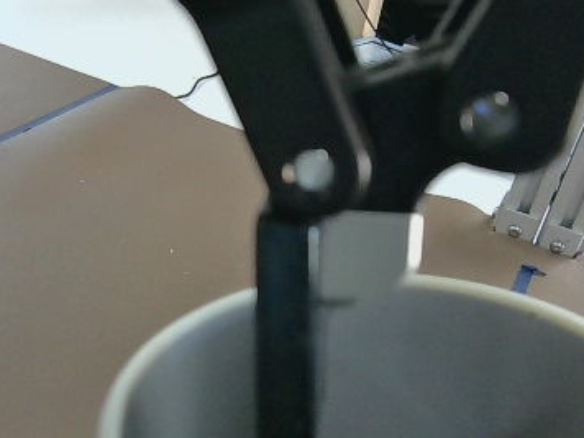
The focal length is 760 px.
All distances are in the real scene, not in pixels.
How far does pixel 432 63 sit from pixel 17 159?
1.669 ft

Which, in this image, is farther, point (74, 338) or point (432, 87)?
point (74, 338)

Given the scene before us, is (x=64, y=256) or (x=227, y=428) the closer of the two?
(x=227, y=428)

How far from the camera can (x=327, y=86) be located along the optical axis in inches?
4.06

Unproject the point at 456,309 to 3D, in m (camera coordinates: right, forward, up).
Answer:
(0.030, 0.140, -0.017)

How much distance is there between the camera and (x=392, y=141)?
114mm

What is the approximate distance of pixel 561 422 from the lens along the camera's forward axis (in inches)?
5.13

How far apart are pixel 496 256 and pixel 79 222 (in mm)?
300

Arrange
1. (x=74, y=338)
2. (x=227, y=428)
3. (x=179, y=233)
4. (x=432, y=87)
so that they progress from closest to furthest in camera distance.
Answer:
(x=432, y=87)
(x=227, y=428)
(x=74, y=338)
(x=179, y=233)

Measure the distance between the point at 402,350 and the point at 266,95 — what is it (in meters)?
0.064

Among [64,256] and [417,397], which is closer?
[417,397]

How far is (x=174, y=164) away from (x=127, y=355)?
0.228 meters

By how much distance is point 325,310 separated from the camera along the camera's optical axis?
0.419 ft

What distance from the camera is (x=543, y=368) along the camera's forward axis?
0.132m

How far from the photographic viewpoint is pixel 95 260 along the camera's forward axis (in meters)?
0.476

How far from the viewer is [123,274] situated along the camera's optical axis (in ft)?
1.535

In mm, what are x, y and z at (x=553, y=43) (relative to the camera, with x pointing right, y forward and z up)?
(35, 103, 24)

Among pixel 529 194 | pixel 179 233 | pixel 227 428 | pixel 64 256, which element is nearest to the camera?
pixel 227 428

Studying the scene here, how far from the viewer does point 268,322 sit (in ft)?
0.406

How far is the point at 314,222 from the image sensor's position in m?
0.116

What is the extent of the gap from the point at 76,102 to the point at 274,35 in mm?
603

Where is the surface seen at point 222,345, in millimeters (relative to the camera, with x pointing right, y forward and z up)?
(-12, 131, -22)
